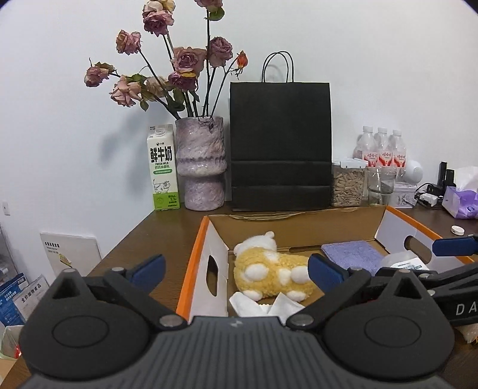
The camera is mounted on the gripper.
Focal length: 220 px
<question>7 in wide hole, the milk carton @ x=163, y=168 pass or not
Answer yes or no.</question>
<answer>yes</answer>
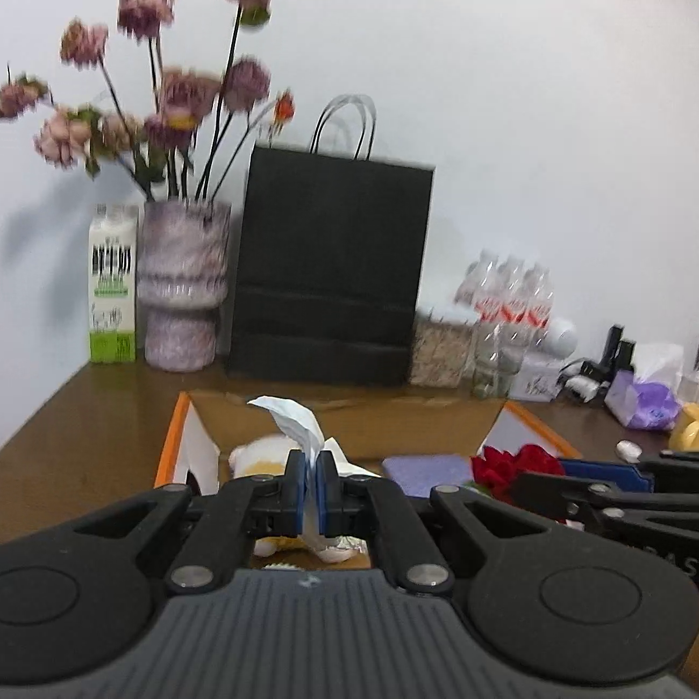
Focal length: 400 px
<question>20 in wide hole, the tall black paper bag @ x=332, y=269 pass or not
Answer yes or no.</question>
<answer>yes</answer>
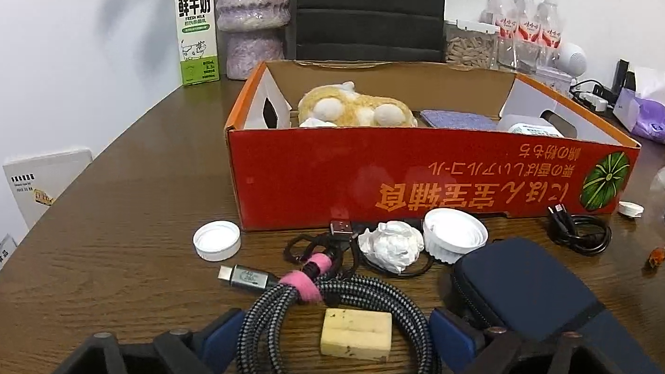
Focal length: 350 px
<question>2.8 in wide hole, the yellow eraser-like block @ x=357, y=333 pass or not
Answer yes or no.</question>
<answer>yes</answer>
